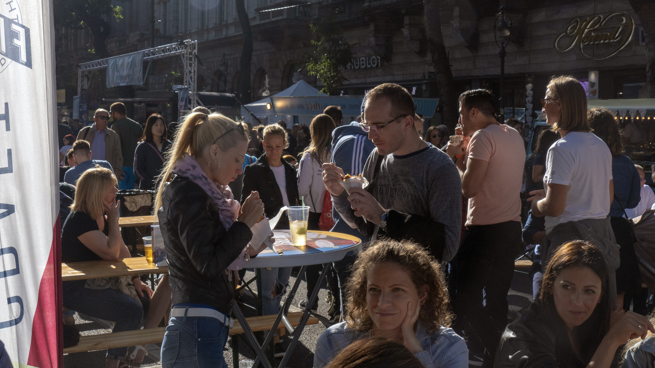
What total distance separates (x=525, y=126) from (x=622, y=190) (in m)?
11.6

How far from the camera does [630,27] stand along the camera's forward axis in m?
14.1

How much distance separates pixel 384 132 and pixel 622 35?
45.3 feet

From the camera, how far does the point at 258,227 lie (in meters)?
2.94

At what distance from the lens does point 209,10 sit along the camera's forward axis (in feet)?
112

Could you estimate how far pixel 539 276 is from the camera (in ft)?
11.8

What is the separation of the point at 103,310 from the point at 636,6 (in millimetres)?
11796

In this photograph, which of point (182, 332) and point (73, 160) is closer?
point (182, 332)

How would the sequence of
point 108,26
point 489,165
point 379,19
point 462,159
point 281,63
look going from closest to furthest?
point 489,165
point 462,159
point 379,19
point 281,63
point 108,26

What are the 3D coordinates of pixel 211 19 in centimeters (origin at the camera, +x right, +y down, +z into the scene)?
(-664, -940, 3381)

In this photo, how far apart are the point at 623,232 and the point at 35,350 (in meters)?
3.74

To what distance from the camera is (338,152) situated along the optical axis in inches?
184

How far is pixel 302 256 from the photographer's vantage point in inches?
123

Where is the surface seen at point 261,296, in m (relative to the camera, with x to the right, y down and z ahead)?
(-0.47, 0.80, 4.23)

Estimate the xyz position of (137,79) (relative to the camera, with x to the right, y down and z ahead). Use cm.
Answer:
(-690, -381, 2160)

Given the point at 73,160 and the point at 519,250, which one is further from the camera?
the point at 73,160

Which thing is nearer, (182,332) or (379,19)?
(182,332)

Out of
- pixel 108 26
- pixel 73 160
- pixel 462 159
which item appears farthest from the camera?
pixel 108 26

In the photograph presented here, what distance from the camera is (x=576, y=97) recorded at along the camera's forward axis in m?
3.51

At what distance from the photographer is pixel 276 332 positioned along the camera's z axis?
4.38 m

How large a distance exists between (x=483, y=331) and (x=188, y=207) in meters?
2.37

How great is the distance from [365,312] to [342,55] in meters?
19.1

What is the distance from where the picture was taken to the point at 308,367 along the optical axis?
174 inches
